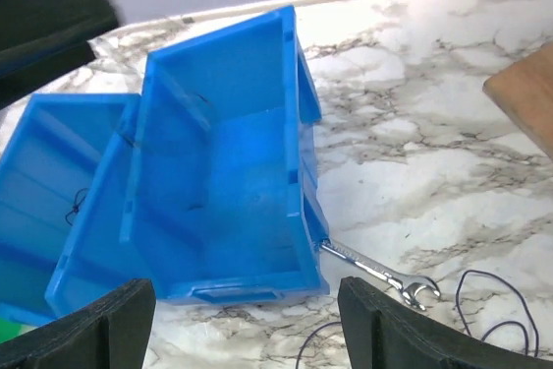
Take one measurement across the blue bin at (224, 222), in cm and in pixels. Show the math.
True size ~ 25.1 cm
Opposite edges: (212, 32), (228, 303)
Size in pixels = sqrt((228 - 212)**2 + (303 - 32)**2) = 271 px
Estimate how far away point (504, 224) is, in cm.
32.5
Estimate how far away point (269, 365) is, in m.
0.349
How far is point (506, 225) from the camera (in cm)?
32.5
